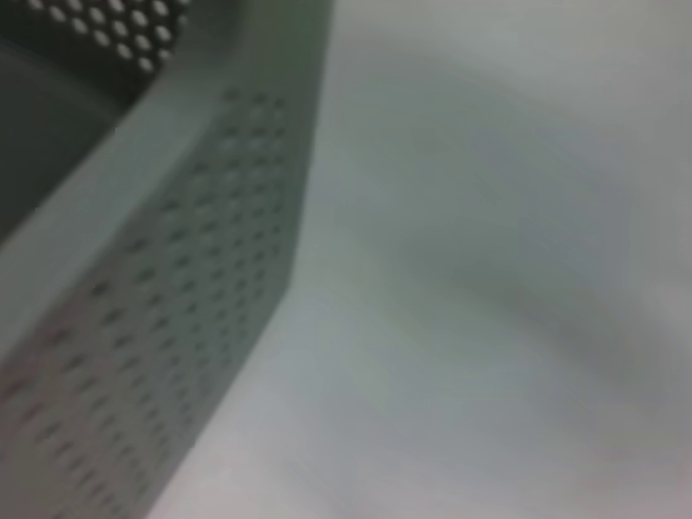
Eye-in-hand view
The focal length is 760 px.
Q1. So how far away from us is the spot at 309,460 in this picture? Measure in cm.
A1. Looking through the camera, the spot at 309,460 is about 25 centimeters away.

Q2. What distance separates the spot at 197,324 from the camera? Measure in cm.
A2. The spot at 197,324 is at a depth of 18 centimeters.

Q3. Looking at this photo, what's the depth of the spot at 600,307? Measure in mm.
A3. The spot at 600,307 is at a depth of 288 millimeters.

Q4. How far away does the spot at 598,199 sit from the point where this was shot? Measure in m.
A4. Along the camera's viewing axis, the spot at 598,199 is 0.31 meters out.

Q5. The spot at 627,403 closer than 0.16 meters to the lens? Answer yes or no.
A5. No.

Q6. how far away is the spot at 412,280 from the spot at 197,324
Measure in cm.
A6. Straight-line distance, the spot at 197,324 to the spot at 412,280: 12 centimeters.

